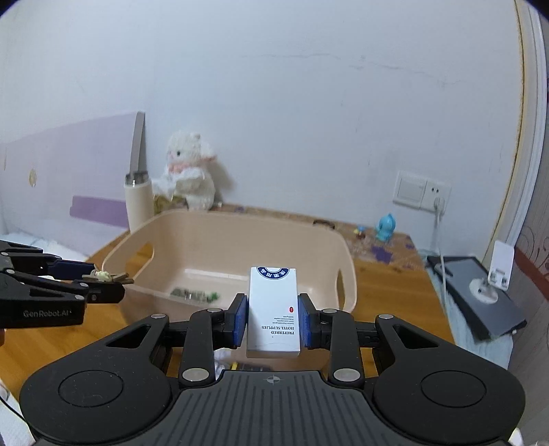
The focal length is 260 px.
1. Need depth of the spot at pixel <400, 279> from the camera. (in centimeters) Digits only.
48
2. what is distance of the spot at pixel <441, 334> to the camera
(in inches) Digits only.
14
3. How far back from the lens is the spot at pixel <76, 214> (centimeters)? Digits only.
78
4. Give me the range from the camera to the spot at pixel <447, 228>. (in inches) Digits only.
26
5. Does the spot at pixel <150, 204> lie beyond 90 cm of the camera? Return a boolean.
False
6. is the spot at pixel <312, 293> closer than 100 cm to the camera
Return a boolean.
True
